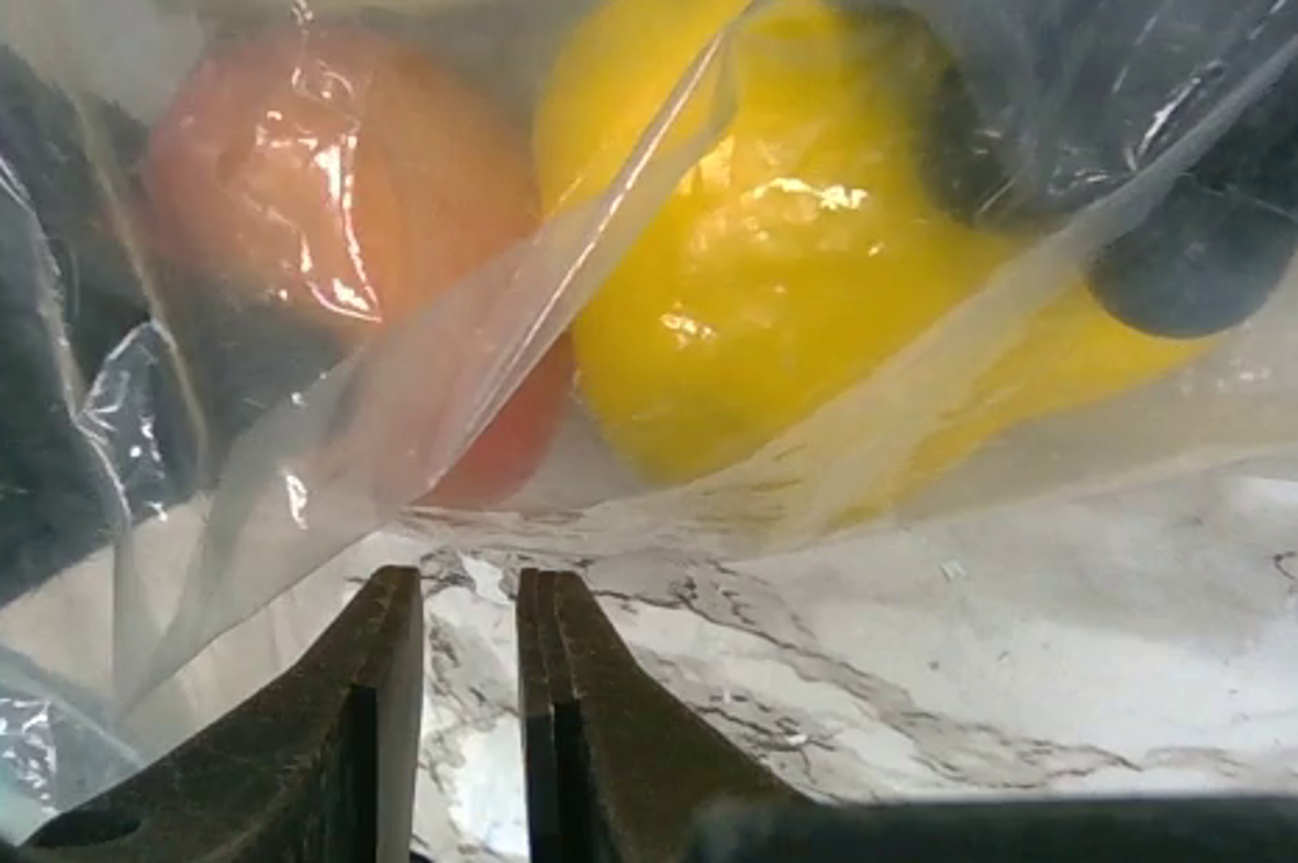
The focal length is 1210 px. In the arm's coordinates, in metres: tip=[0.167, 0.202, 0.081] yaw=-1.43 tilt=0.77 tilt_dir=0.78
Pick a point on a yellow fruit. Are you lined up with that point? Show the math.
Yellow fruit: at (795, 265)
Where the gripper would land if it went straight down: (689, 448)
Error right in the picture ~ 0.035 m
Error up in the picture ~ 0.041 m
Picture right, in the arm's axes = (cos(yaw), sin(yaw)) = (cos(-1.43), sin(-1.43)) = (0.140, -0.990)
Picture up, in the arm's axes = (-sin(yaw), cos(yaw)) = (0.990, 0.140)
Move = error right * picture right + error up * picture up = 0.035 * (0.140, -0.990) + 0.041 * (0.990, 0.140) = (0.045, -0.029) m
Goal = tip + move = (0.167, 0.202) + (0.045, -0.029) = (0.212, 0.173) m
Length of the move = sqrt(0.045**2 + (-0.029)**2) = 0.054 m
Lined up (within 0.02 m)? 0.054 >= 0.02, so no
